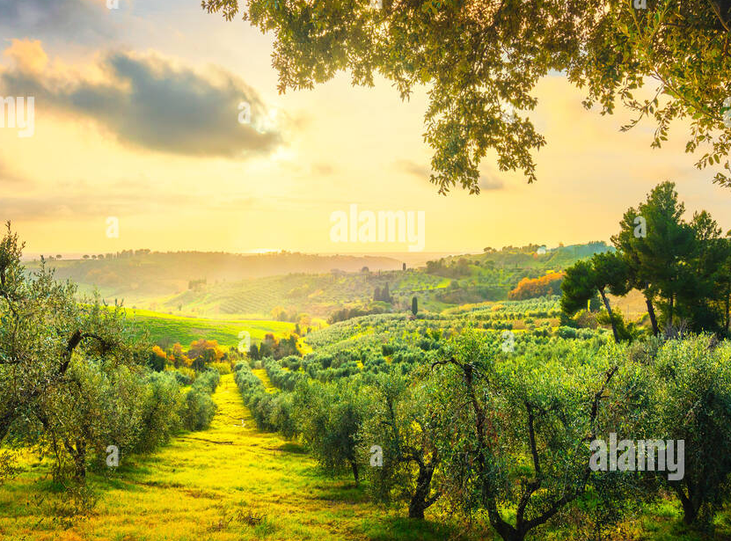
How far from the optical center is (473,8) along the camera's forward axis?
9.81 m

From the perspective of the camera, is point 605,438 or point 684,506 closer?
point 605,438

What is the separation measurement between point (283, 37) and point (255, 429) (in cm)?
5344

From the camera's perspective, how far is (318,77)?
10.0 metres

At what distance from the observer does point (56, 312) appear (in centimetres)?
1460

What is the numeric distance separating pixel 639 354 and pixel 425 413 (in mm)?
22619

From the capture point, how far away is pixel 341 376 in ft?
180

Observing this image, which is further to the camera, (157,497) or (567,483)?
(157,497)

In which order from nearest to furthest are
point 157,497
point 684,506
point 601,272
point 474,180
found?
1. point 474,180
2. point 684,506
3. point 157,497
4. point 601,272

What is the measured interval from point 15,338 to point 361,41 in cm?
1270

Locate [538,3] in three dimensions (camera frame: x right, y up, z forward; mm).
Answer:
(3796, 5803, 9516)

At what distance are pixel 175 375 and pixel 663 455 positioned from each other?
62.7 meters

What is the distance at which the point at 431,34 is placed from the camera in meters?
8.85

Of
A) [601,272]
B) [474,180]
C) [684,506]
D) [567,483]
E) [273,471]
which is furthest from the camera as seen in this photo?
[601,272]

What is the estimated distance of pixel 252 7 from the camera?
939cm

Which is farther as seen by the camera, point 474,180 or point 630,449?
point 630,449

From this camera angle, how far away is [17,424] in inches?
504

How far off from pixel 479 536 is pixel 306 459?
2491cm

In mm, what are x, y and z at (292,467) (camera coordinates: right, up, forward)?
(-5806, -15911, 35892)

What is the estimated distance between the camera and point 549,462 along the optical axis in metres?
13.1

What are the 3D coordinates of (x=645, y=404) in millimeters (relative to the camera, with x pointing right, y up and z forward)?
(10298, -4920, 15959)

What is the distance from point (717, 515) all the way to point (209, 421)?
5135 cm

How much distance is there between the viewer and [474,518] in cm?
1367
